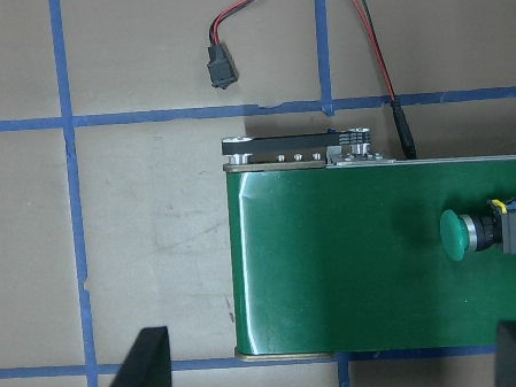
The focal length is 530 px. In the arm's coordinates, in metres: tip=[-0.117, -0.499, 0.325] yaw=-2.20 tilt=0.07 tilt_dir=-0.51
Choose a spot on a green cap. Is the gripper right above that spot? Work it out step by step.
Green cap: pixel (453, 231)
Spot straight below the gripper: (308, 203)
Offset right in the picture ≈ 0.107 m
Offset up in the picture ≈ -0.020 m
Picture right, in the arm's axes = (cos(yaw), sin(yaw)) = (cos(-2.20), sin(-2.20)) = (-0.589, -0.808)
Picture up, in the arm's axes = (-sin(yaw), cos(yaw)) = (0.808, -0.589)
Move = offset right · picture right + offset up · picture up = 0.107 · (-0.589, -0.808) + (-0.020) · (0.808, -0.589) = (-0.079, -0.075) m
Target = tip + move = (-0.117, -0.499) + (-0.079, -0.075) = (-0.196, -0.574) m
Distance to move = √((-0.079)² + (-0.075)²) = 0.109 m
Lined up (within 0.02 m)? 0.109 ≥ 0.02, so no
